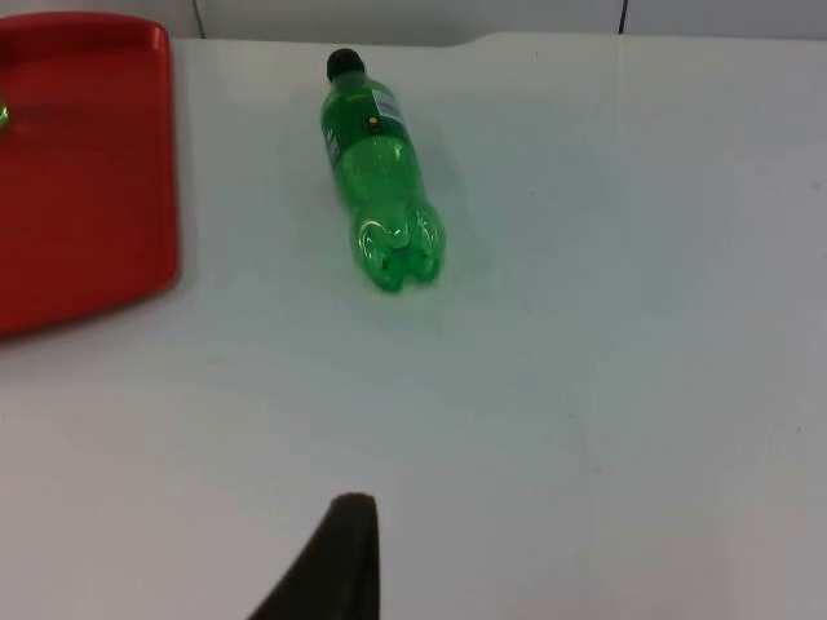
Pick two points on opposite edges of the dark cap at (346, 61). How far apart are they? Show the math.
Physical size ≈ 2.7 cm
Opposite edges: (327, 67), (359, 58)
Size in pixels = √((359 - 327)² + (67 - 58)²) = 33 px
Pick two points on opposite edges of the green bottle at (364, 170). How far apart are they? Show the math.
Physical size ≈ 5.8 cm
Opposite edges: (334, 178), (416, 157)
Size in pixels = √((416 - 334)² + (178 - 157)²) = 85 px
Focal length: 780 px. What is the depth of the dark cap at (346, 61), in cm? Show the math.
Depth = focal length · physical size / size in pixels = 780 · 2.7 / 33 = 63.8 cm
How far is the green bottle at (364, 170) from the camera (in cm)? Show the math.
Depth = focal length · physical size / size in pixels = 780 · 5.8 / 85 = 53.2 cm
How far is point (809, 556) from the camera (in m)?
0.391
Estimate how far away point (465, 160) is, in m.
0.604
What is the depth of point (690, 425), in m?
0.442
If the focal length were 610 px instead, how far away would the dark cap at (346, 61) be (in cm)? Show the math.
Depth = focal length · physical size / size in pixels = 610 · 2.7 / 33 = 49.9 cm
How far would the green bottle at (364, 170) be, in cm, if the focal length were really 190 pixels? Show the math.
Depth = focal length · physical size / size in pixels = 190 · 5.8 / 85 = 13.0 cm
